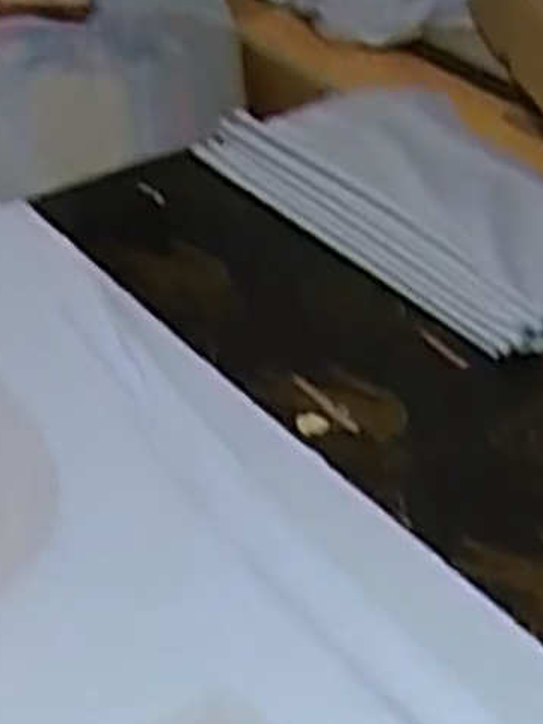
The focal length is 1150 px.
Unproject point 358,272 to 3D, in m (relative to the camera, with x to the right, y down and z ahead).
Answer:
(0.064, -0.065, 0.843)

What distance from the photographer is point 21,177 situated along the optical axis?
991 millimetres

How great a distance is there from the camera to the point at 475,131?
1.006 m

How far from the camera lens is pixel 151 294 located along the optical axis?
85.5cm

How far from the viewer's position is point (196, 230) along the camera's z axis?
927 millimetres

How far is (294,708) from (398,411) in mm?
246

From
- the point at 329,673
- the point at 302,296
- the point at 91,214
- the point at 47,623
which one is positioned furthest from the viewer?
the point at 91,214

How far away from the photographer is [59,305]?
31.54 inches

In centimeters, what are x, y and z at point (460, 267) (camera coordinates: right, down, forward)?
(13.7, -6.8, 82.9)

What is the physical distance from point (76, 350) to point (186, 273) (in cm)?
14.0

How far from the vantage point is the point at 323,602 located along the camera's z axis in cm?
61.0

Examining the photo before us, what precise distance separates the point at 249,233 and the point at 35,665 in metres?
0.410

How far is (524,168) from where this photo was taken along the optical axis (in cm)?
99.3

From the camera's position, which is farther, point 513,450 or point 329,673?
point 513,450

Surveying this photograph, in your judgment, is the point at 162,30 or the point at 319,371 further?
the point at 162,30

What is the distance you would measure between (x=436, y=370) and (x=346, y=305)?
0.085 metres

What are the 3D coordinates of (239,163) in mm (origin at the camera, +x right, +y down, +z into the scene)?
(-25, -160, 947)

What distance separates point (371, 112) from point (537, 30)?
0.637 feet

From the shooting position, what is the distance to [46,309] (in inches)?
31.45

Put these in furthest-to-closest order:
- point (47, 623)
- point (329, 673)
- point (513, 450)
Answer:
point (513, 450), point (47, 623), point (329, 673)

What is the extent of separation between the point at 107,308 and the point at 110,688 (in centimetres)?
29.1

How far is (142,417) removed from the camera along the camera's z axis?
2.433 ft
